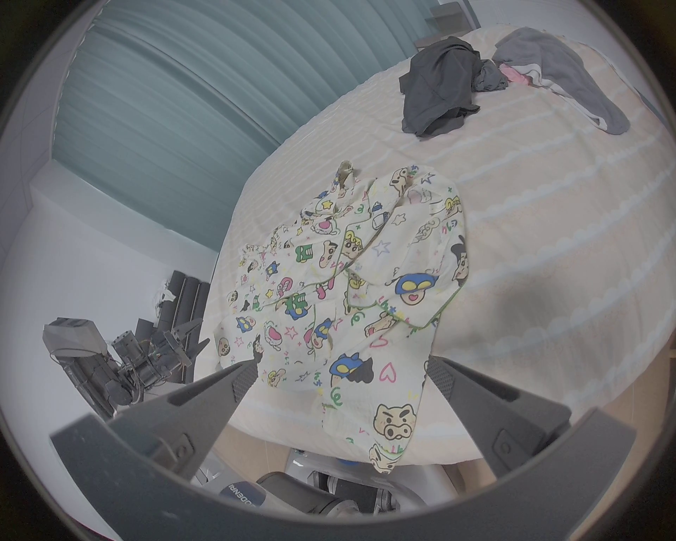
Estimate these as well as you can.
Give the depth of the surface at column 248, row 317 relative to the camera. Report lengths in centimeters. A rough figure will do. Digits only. 40
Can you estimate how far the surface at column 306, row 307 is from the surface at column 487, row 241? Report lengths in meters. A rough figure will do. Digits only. 0.29
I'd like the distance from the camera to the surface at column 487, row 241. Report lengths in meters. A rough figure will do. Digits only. 0.18
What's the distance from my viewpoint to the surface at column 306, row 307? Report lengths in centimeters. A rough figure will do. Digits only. 31
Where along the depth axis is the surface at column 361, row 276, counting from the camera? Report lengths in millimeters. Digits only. 271
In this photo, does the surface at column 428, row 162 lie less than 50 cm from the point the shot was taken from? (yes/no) yes
